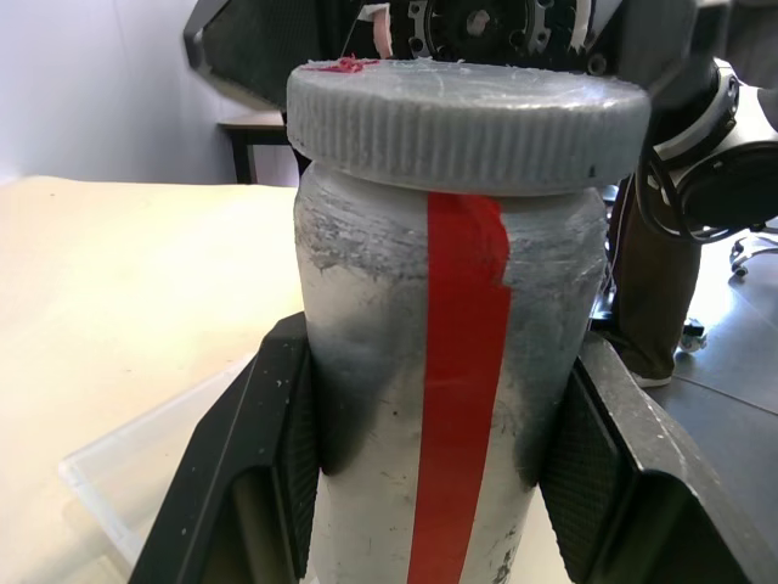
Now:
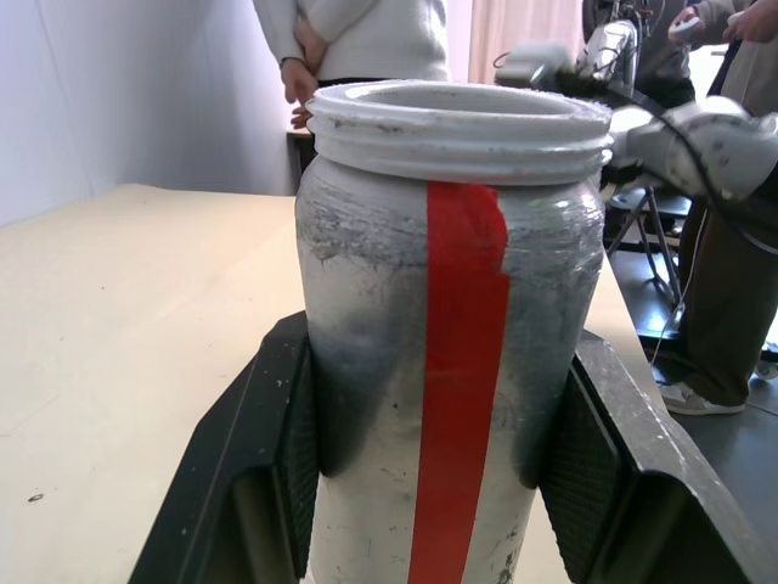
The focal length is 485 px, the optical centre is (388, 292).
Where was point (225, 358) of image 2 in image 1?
[137, 352]
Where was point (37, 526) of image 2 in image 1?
out of view
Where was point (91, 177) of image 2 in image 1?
out of view
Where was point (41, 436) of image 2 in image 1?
out of view
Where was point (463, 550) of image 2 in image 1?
on the gripper
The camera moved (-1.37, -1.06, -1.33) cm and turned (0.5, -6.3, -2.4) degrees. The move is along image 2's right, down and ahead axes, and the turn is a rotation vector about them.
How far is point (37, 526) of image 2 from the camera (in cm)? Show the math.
Match in image 1: out of view, so can't triangulate
Depth by eye: about 21.0 cm
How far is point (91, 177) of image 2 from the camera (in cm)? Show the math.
Match in image 1: out of view, so can't triangulate
Depth by eye: about 78.3 cm
